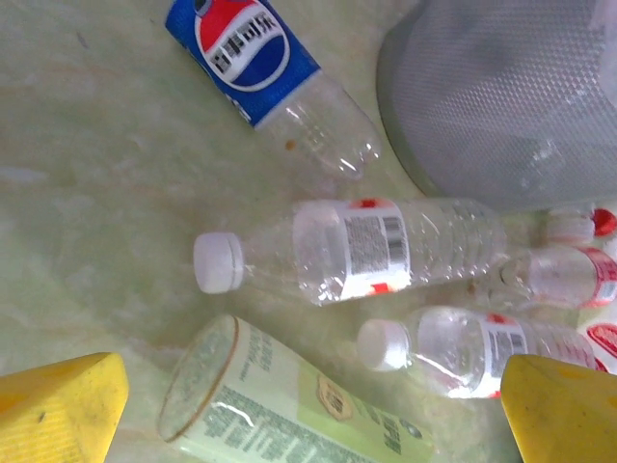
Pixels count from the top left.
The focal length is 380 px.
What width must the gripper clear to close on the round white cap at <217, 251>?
around 1.0 in

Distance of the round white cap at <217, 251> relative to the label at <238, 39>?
around 4.6 in

